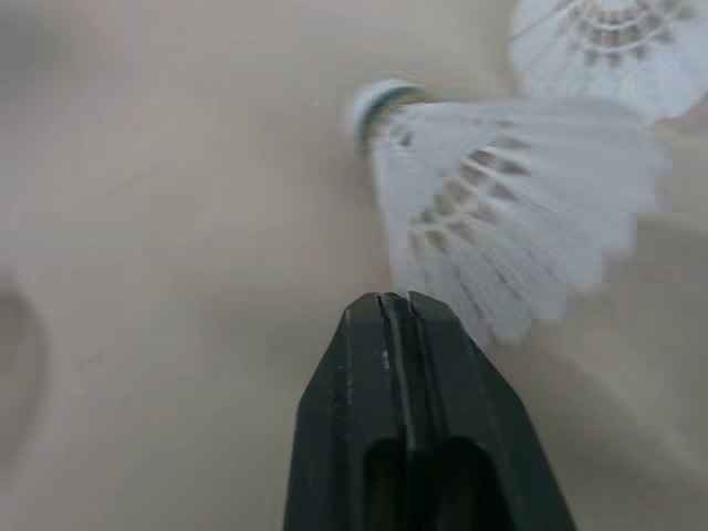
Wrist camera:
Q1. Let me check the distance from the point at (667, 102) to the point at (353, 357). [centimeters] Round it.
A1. 12 cm.

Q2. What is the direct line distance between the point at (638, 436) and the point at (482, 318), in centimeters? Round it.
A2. 4 cm.

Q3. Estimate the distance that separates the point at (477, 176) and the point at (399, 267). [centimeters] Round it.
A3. 3 cm.

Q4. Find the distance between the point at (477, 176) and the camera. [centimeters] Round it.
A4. 11 cm.

